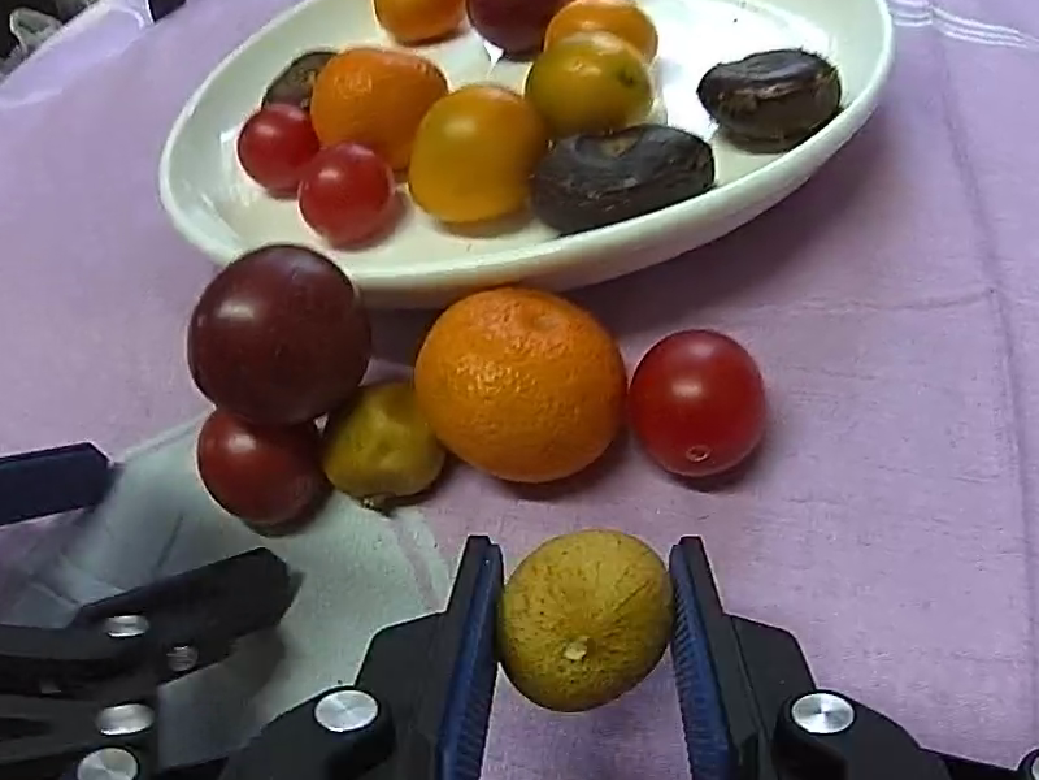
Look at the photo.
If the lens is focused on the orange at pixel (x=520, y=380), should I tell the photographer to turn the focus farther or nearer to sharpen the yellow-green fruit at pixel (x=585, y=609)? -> Nearer.
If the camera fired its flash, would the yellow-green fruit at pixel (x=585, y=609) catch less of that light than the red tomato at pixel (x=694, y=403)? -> No.
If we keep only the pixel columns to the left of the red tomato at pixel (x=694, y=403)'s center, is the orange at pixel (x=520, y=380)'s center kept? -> Yes.
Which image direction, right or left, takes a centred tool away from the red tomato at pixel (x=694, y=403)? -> Left.
